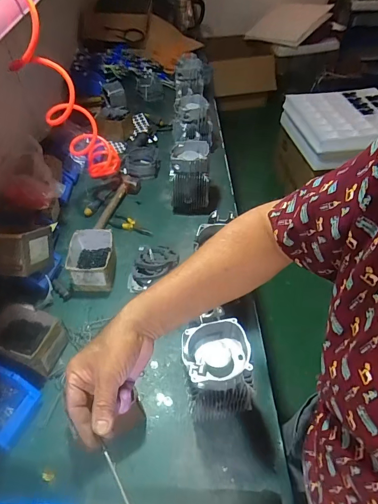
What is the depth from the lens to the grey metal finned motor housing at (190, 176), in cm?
112.6
